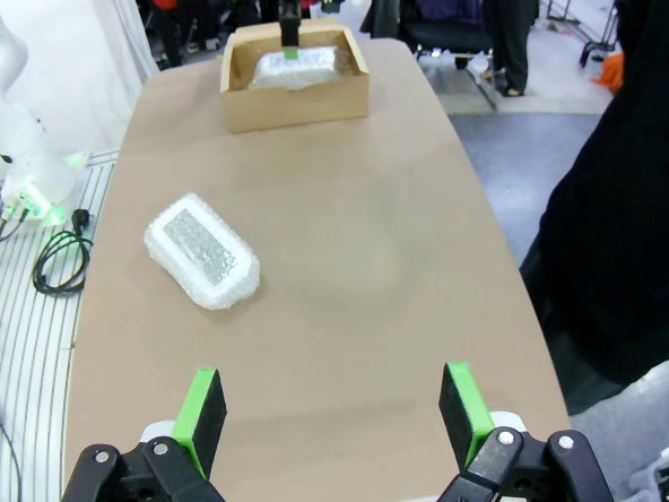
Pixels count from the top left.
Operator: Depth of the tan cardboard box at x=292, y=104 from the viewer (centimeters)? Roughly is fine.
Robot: 65 cm.
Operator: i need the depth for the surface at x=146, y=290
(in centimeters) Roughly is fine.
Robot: 51 cm.
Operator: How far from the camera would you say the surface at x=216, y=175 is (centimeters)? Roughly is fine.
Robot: 63 cm.
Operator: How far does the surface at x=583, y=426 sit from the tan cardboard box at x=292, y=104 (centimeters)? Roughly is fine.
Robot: 140 cm.
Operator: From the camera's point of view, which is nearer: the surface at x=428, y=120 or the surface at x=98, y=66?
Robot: The surface at x=428, y=120.
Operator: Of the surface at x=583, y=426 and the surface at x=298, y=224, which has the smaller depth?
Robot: The surface at x=298, y=224.
